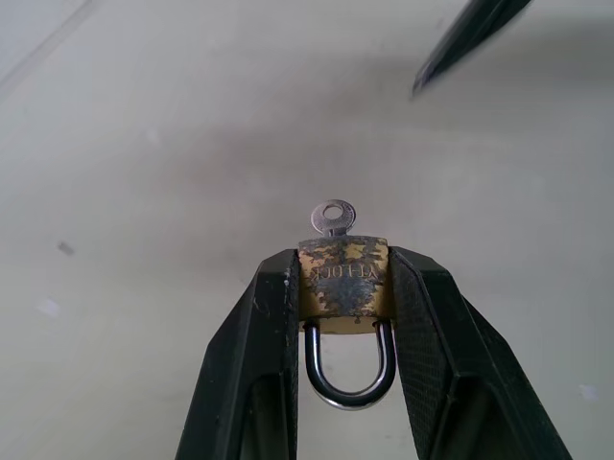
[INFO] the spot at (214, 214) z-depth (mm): 150
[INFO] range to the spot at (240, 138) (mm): 174
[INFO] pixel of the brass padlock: (343, 278)
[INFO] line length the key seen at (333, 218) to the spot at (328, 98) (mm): 103
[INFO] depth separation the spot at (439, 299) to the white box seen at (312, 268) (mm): Not in frame.
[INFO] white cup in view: No.
